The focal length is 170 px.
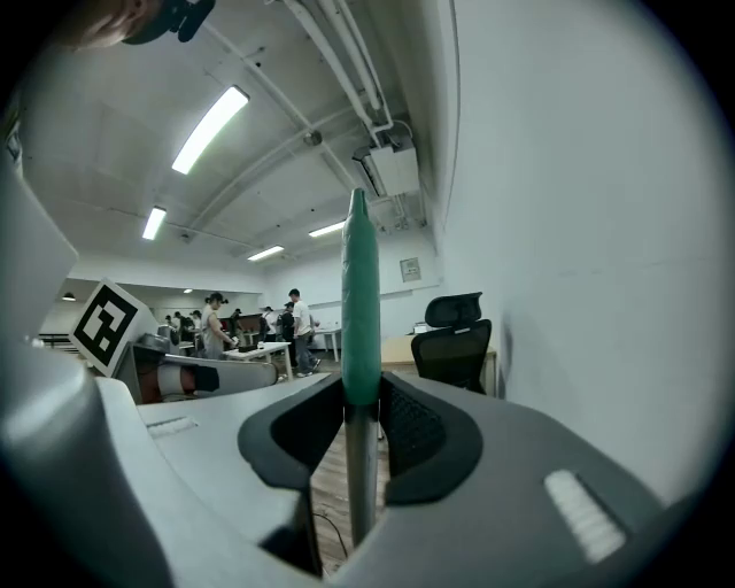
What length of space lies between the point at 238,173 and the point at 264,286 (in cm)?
405.3

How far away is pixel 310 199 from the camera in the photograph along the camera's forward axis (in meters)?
3.158

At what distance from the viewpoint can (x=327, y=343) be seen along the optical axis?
4813 millimetres

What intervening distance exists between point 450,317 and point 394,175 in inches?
82.48

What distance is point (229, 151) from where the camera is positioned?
1719 millimetres

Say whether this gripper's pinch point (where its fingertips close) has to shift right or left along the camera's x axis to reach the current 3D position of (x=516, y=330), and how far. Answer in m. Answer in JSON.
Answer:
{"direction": "right", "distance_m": 0.806}

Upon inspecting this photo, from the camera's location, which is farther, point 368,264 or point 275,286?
point 275,286

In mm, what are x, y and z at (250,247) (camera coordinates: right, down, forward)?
(-3111, -1110, 4258)

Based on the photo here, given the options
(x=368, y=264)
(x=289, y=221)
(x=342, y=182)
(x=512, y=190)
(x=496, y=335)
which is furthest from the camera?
(x=289, y=221)

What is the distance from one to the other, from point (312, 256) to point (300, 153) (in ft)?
10.783

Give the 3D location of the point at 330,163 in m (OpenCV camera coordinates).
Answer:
(-0.526, -1.944, 2.369)

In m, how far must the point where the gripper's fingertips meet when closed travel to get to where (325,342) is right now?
5.100

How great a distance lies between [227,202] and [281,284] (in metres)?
3.240

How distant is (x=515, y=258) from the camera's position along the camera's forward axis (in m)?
0.662

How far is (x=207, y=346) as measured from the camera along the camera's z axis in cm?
184.3

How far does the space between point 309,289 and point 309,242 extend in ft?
4.567

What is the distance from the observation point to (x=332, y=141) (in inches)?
72.37

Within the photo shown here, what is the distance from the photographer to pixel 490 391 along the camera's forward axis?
105.0 centimetres

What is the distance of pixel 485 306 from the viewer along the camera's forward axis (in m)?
1.217

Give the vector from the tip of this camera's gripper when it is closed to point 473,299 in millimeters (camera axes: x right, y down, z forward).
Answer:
(615, 10, 764)

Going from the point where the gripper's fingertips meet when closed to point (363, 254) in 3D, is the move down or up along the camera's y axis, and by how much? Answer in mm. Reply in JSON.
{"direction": "up", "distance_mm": 73}

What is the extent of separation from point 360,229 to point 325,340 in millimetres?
5110

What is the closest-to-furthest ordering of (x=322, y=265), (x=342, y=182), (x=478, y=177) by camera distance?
(x=478, y=177) < (x=342, y=182) < (x=322, y=265)

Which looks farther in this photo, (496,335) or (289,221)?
(289,221)

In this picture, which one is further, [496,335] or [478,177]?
[496,335]

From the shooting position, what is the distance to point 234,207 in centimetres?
286.5

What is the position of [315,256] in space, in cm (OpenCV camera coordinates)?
(-145.3, -93.0, 506.0)
